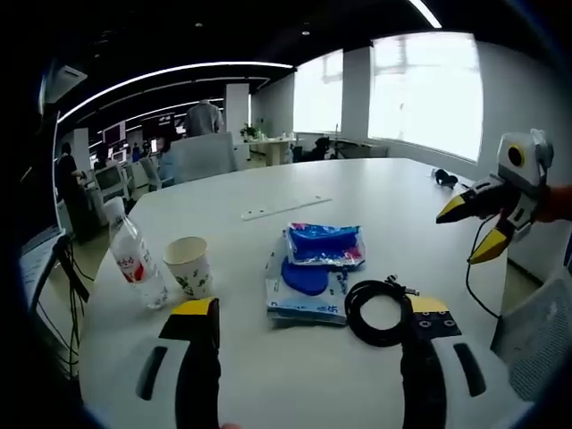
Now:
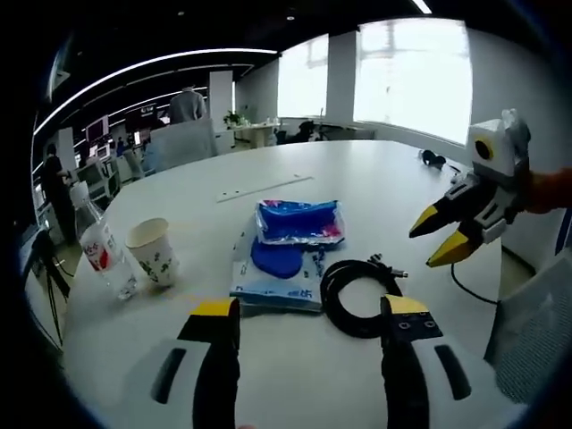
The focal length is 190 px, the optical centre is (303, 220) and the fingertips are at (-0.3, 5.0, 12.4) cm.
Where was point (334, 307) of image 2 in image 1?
[356, 321]
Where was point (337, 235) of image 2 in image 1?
[358, 257]
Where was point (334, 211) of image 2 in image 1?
[356, 236]
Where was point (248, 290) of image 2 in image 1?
[283, 306]
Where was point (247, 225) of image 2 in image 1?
[276, 246]
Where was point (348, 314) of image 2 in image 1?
[368, 326]
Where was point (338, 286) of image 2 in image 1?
[360, 302]
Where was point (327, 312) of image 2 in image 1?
[350, 325]
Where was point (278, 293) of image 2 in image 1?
[308, 308]
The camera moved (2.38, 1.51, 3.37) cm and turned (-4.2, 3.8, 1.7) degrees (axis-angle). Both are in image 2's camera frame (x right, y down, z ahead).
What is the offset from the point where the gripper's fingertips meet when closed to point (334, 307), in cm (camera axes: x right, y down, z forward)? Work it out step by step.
In image 1: (356, 321)
Lens distortion: too large to triangulate
Estimated depth ≈ 19.0 cm
Right of the camera ≈ 3.3 cm
Down from the camera ≈ 9.6 cm
From the fingertips = (right, down, depth) - fingertips = (3.3, 9.6, 19.0) - (-0.3, 5.0, 12.4) = (3.6, 4.6, 6.6) cm
Between the fingers? no
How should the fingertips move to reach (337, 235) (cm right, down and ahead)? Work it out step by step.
In image 1: (358, 257)
Lens distortion: small
Corrected for the turn = (358, 257) rotated by (4.2, -3.8, -1.7) degrees = (345, 241)
Parallax in x = 345 - 337 = 8 px, too small to triangulate
Estimated depth ≈ 29.5 cm
Right of the camera = (x - centre x) · depth / focal length = (337 - 303) · 29.5 / 190 = 5.3 cm
Down from the camera = (y - centre y) · depth / focal length = (235 - 220) · 29.5 / 190 = 2.3 cm
From the fingertips = (right, down, depth) - fingertips = (5.3, 2.3, 29.5) - (-0.3, 5.0, 12.4) = (5.6, -2.7, 17.1) cm
Between the fingers? no
